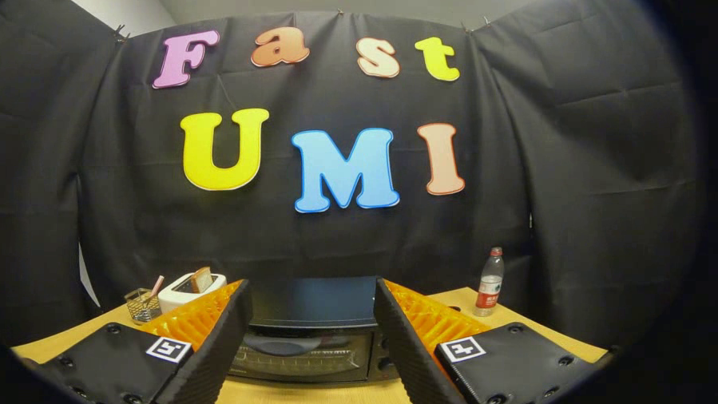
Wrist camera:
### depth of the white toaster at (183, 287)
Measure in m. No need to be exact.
around 0.46 m

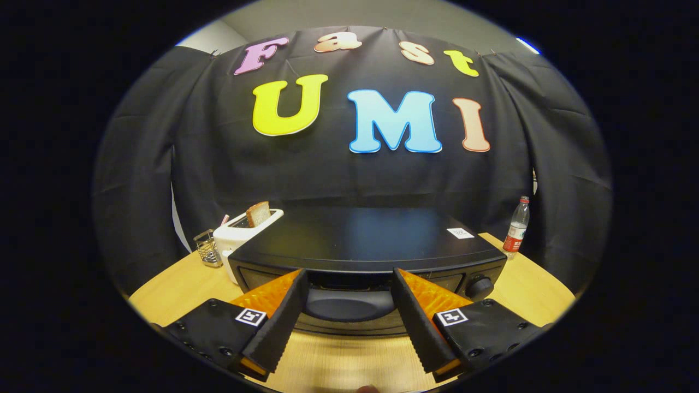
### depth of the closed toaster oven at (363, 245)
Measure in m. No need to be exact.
around 0.19 m

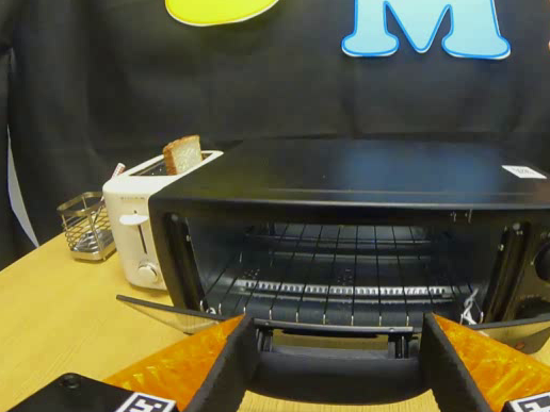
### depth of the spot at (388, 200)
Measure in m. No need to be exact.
around 0.20 m

